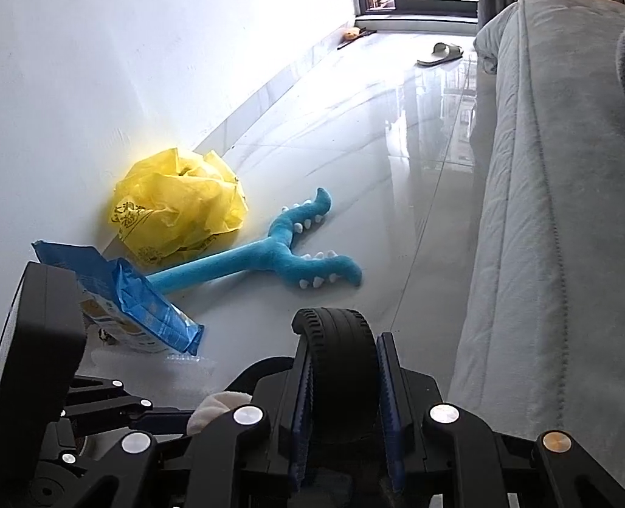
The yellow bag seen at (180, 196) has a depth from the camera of 81.6cm.
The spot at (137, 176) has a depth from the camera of 84.6cm.
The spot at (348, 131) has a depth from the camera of 111.6cm.
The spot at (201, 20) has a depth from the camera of 94.1cm.
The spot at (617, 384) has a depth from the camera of 12.1cm.
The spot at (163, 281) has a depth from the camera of 76.3cm.
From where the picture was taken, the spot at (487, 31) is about 90.6cm away.
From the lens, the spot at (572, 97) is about 28.8cm away.
